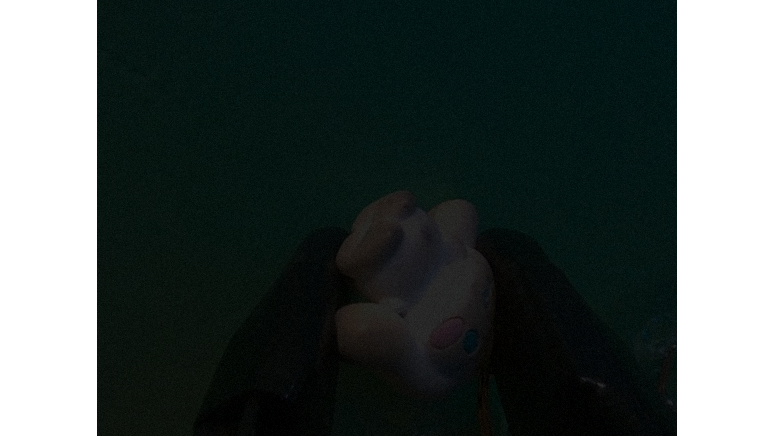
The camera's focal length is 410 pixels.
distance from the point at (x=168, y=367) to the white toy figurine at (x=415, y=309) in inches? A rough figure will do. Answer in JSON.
{"value_in": 3}

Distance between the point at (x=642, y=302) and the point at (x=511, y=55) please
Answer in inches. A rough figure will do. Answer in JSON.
{"value_in": 3}

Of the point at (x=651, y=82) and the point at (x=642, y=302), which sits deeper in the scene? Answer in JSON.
{"value": "point at (x=642, y=302)"}

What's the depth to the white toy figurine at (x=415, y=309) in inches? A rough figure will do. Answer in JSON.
{"value_in": 3}

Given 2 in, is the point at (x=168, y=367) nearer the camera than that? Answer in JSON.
{"value": false}

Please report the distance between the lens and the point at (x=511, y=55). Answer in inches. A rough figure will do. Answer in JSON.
{"value_in": 4}

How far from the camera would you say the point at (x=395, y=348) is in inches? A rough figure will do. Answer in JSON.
{"value_in": 3}

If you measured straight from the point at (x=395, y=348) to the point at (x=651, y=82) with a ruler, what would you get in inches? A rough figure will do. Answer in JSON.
{"value_in": 3}

